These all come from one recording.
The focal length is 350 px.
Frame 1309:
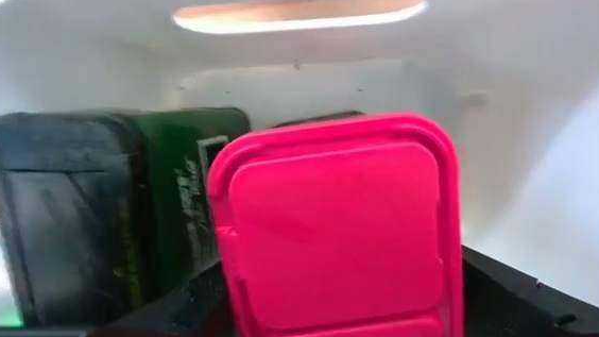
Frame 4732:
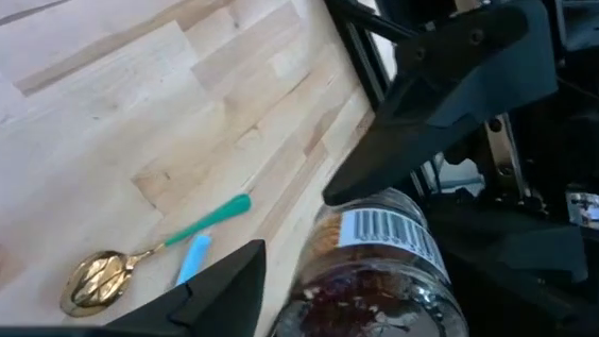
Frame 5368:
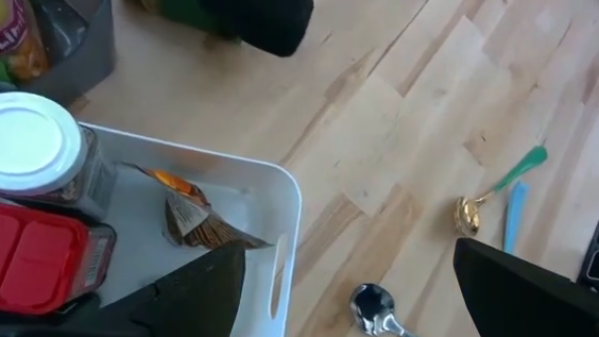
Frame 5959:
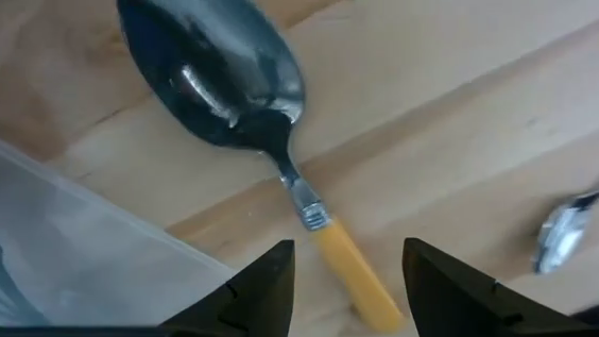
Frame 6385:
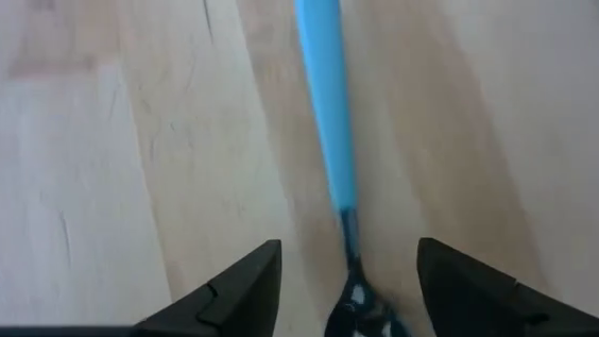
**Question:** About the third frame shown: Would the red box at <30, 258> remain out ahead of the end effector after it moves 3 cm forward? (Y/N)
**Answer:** Y

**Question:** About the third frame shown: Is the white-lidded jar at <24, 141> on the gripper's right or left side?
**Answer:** left

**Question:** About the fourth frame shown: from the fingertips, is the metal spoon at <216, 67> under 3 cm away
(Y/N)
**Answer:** N

